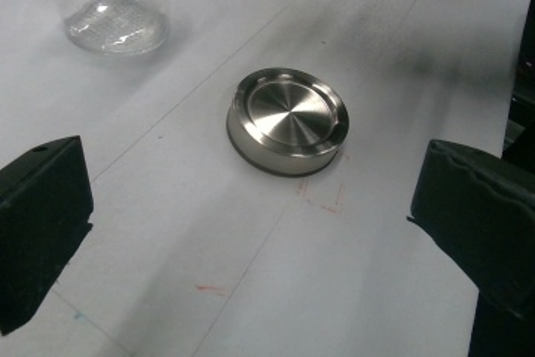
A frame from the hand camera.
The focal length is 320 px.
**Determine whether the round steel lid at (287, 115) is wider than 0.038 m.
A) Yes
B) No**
A)

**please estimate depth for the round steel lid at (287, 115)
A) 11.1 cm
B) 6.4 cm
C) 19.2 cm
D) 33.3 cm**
C)

